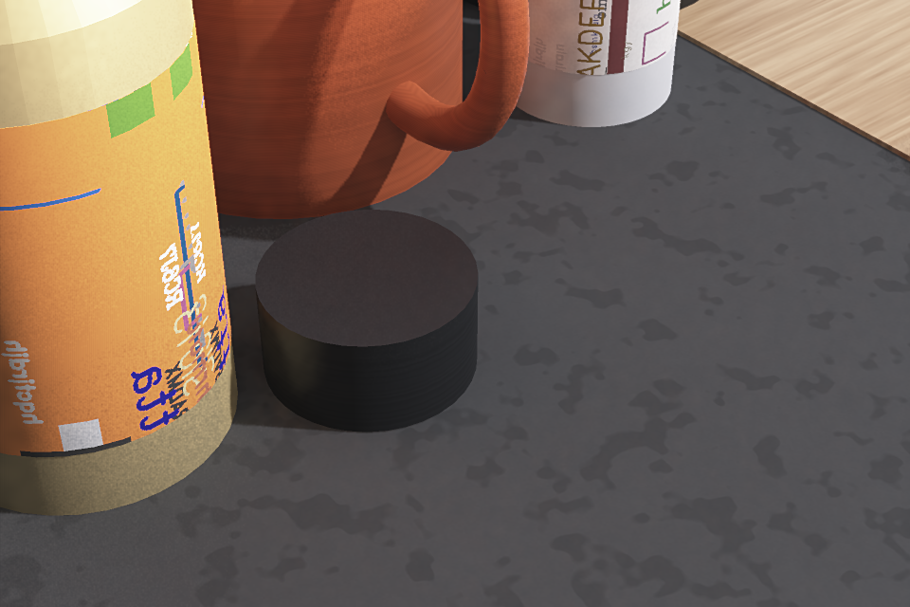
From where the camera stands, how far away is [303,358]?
29.6 centimetres

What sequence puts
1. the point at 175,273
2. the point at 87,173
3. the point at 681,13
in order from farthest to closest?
the point at 681,13, the point at 175,273, the point at 87,173

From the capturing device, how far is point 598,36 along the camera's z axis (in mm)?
374

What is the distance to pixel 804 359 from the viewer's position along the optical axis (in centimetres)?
32.1

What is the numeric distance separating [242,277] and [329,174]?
0.032 metres

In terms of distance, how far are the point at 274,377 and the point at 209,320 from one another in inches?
1.11

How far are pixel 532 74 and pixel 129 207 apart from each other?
0.515 ft

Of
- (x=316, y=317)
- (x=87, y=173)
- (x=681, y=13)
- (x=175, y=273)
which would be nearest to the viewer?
(x=87, y=173)

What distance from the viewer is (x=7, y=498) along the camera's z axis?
11.29 inches

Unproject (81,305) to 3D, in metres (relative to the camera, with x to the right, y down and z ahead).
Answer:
(-0.062, 0.000, 0.259)

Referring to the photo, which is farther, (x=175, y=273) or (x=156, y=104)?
(x=175, y=273)

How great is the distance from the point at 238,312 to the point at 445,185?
0.064 m

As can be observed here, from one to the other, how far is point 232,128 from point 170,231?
3.38 inches

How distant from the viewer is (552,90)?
38.6 cm

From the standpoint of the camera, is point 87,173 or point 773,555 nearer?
point 87,173

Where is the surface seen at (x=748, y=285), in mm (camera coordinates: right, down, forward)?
(64, -4, 340)

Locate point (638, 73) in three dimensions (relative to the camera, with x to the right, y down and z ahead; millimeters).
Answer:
(45, -56, 384)

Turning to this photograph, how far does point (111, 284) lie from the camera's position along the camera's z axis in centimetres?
25.9

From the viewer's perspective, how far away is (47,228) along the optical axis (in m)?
0.248

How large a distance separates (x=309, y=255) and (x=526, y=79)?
0.101 m

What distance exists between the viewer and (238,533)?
284 mm

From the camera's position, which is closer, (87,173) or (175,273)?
(87,173)

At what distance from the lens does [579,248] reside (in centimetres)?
35.1
